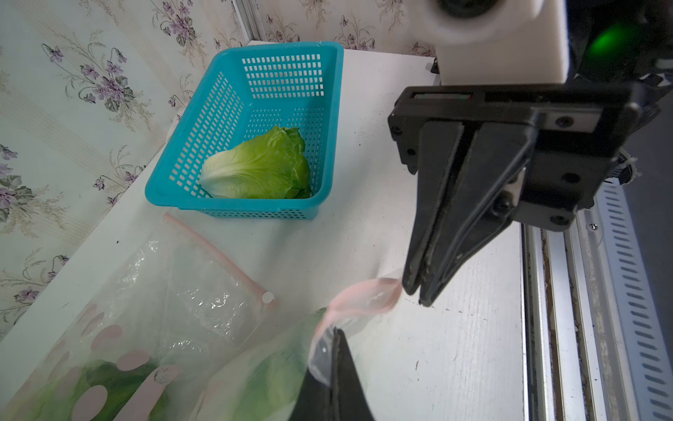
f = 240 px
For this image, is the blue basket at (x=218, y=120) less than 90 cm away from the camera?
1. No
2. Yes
2.
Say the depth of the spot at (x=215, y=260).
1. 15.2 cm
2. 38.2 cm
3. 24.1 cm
2.
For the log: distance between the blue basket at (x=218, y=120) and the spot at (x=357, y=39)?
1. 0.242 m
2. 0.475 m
2.
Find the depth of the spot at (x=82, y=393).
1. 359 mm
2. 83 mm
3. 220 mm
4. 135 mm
3.
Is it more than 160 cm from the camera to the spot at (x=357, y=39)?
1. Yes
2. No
2.
